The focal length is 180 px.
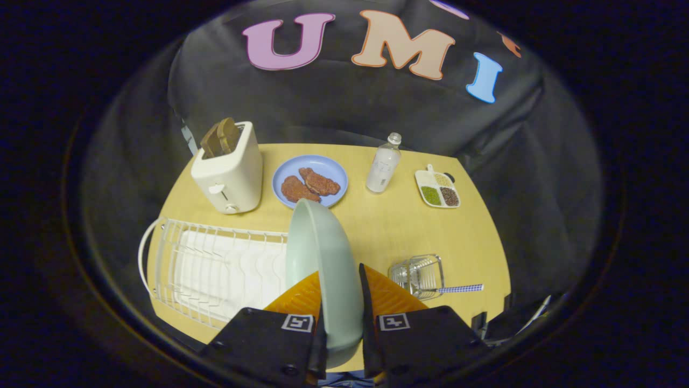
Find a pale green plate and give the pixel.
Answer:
[323,258]

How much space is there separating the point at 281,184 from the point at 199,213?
267mm

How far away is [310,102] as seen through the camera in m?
0.552

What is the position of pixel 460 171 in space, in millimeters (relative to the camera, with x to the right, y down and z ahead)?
(478, -147, 639)

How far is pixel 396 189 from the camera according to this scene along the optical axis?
50.9 centimetres

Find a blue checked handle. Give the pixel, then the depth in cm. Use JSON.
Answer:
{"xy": [457, 289], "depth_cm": 21.4}

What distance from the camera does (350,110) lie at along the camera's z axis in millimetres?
592

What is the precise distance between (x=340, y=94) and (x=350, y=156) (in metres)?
0.280

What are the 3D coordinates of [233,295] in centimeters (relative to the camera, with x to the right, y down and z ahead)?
(-24.1, 22.6, 25.5)

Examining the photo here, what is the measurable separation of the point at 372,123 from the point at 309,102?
267 millimetres

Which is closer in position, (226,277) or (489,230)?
(226,277)

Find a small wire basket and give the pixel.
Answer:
(419, 274)

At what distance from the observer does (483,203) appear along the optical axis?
54.5cm

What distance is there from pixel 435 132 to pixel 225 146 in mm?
758

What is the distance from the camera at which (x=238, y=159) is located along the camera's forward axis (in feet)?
0.955

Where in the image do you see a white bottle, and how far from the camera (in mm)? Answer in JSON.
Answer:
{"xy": [383, 164], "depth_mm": 396}

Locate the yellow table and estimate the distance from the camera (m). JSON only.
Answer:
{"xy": [387, 227], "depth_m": 0.426}

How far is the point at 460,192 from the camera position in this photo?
0.552 m

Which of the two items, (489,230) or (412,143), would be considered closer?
(489,230)

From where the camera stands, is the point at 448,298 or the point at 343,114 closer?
the point at 448,298

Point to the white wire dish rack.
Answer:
[210, 272]

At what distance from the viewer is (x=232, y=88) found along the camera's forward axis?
0.414 metres

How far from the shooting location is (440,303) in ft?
1.021
